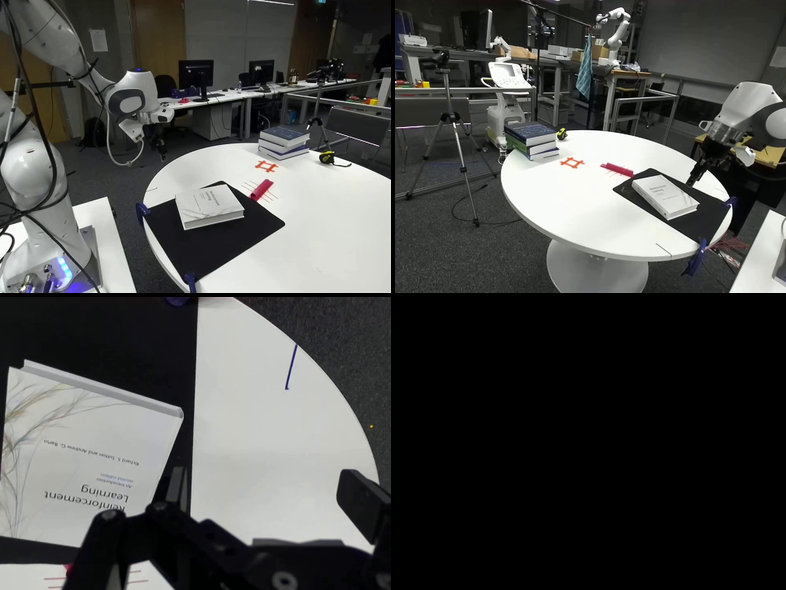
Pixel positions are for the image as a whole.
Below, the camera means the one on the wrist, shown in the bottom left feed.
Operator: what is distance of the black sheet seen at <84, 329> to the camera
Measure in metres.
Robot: Roughly 0.308 m
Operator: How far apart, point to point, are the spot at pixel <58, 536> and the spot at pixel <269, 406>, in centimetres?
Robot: Roughly 34.2 cm
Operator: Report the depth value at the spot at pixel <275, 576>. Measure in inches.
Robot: Roughly 2.8 in
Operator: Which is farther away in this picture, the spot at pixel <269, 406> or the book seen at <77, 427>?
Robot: The spot at pixel <269, 406>
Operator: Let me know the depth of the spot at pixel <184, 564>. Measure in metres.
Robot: Roughly 0.094 m
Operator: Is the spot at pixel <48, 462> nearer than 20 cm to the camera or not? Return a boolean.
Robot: False
